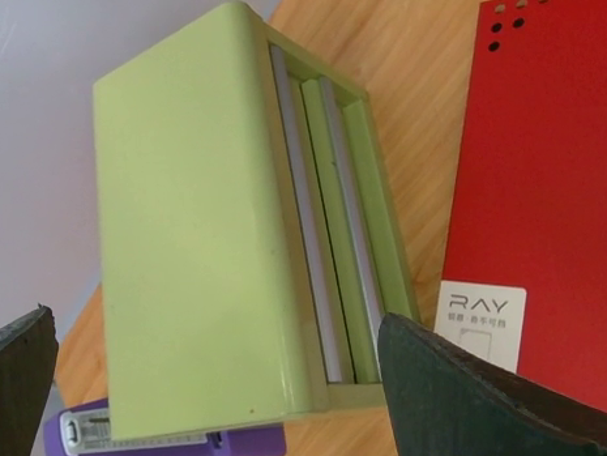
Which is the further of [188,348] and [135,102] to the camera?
[135,102]

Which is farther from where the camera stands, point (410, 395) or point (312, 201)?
point (312, 201)

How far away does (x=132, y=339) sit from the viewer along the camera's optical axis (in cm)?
35.7

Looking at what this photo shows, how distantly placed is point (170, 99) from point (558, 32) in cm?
26.9

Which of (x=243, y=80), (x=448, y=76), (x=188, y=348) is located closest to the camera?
(x=188, y=348)

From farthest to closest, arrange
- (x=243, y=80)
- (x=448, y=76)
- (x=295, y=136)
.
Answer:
(x=448, y=76) → (x=295, y=136) → (x=243, y=80)

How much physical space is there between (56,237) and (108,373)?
0.354m

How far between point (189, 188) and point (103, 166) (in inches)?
3.56

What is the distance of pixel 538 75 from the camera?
16.45 inches

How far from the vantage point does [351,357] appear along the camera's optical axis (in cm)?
39.3

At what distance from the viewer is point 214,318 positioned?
0.331 metres

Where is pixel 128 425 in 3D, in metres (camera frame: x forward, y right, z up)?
(0.341, -0.111, -0.125)

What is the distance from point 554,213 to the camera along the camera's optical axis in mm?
392

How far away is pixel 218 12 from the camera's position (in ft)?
1.275

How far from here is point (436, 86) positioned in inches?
19.22

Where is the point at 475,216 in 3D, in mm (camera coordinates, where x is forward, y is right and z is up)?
(420, 119, 8)

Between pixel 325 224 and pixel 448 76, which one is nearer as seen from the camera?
pixel 325 224

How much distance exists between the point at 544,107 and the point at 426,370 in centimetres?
33.9

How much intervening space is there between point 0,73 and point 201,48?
0.793ft

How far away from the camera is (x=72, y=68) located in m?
0.539

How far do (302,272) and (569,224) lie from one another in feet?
0.578

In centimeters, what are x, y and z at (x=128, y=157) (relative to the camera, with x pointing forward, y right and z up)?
(39.9, -12.7, 5.1)

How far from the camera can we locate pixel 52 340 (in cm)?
13.7
